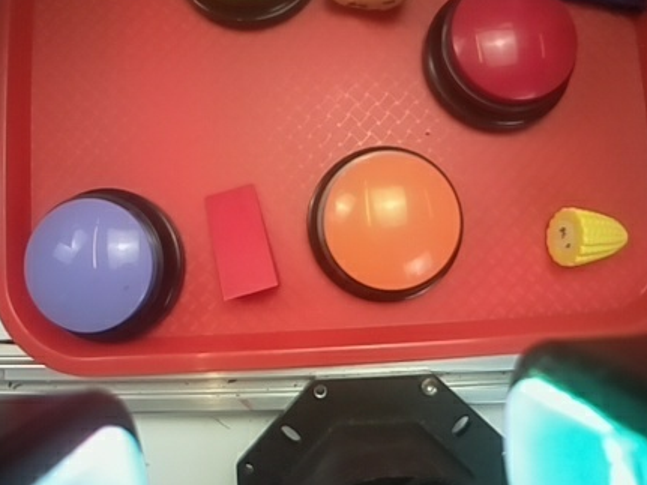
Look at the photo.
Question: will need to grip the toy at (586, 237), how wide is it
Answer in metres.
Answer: ~0.030 metres

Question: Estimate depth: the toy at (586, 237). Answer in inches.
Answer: ~10.6 inches

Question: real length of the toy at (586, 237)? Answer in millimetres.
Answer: ~45 millimetres

